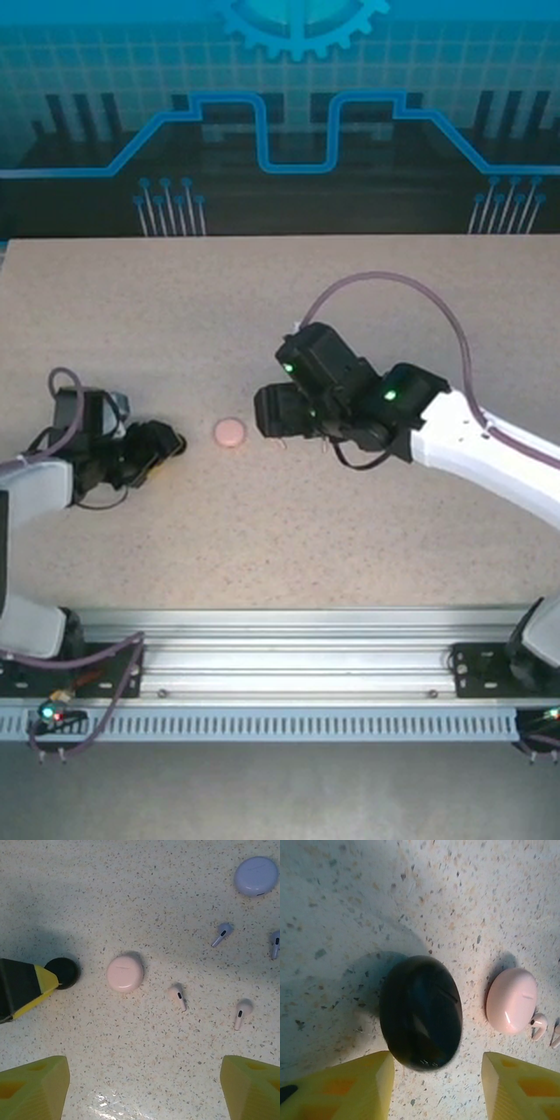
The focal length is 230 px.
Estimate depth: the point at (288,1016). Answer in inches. 3.3 in
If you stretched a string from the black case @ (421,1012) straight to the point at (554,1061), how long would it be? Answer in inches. 11.3 in
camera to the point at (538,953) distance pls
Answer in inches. 8.0 in
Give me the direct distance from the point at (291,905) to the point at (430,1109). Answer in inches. 5.3 in
